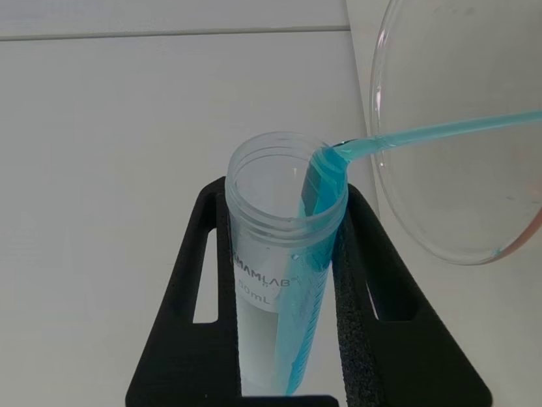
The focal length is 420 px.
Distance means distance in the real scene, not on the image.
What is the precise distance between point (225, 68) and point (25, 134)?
7.31 inches

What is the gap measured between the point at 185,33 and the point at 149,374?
37.4 centimetres

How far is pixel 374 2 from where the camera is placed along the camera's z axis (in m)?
0.381

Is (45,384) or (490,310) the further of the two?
(45,384)

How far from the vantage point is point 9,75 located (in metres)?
0.353

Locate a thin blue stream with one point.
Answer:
[458, 128]

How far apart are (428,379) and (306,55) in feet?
1.244

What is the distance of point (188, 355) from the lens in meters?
0.073

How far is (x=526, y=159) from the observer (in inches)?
9.02

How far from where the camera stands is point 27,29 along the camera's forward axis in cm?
36.0

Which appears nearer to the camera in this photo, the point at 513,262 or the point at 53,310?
the point at 513,262

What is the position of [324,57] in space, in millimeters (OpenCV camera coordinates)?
(51, -141, 411)

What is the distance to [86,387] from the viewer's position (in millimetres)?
325

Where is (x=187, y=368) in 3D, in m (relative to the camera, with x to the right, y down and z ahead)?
(-0.014, 0.028, 0.070)

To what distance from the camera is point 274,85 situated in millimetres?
395

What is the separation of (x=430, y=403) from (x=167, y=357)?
43 millimetres

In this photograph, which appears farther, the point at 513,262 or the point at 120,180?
the point at 120,180

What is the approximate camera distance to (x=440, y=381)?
0.068 metres
